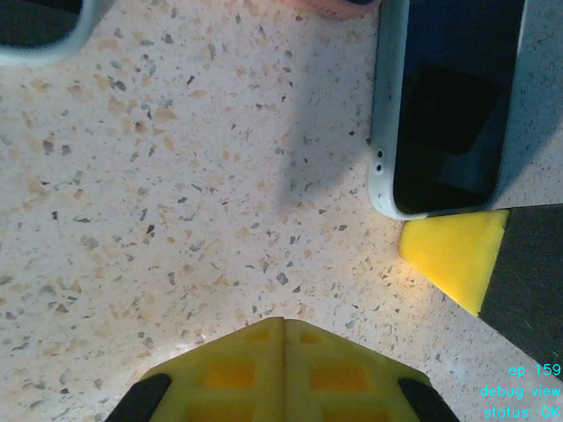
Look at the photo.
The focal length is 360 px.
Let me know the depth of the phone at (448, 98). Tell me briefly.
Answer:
13.0 cm, roughly.
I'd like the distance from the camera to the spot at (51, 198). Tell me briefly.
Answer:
Around 7.5 cm.
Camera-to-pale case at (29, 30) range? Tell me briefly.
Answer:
Depth: 6.1 cm.
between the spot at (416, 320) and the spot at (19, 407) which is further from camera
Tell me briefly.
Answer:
Farther: the spot at (416, 320)
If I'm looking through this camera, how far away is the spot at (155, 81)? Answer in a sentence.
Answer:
It's about 8.2 cm away.
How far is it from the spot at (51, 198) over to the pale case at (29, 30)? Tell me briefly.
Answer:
3.2 cm
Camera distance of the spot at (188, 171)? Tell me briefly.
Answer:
9.1 cm, roughly.
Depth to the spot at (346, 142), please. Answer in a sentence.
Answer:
I'd estimate 11.9 cm.
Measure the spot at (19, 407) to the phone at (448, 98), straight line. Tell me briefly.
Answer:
Around 15.5 cm.
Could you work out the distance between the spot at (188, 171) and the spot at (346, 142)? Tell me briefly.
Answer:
Roughly 5.5 cm.
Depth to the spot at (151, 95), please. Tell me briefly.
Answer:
Estimated at 8.2 cm.
